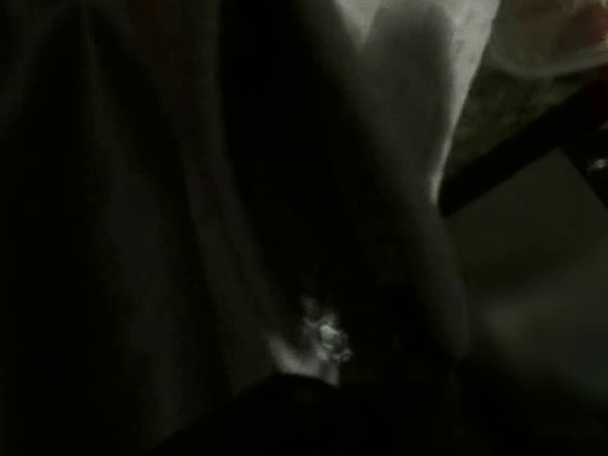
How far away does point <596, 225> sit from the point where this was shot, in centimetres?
roughly 64.8 cm
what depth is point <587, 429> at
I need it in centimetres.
roughly 10.7 cm
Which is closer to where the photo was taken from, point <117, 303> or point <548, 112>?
point <117, 303>
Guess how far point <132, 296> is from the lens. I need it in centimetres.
roughly 42.8 cm
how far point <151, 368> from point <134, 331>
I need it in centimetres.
roughly 2.2 cm
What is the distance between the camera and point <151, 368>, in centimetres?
roughly 41.6 cm
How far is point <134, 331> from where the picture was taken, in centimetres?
roughly 42.2 cm
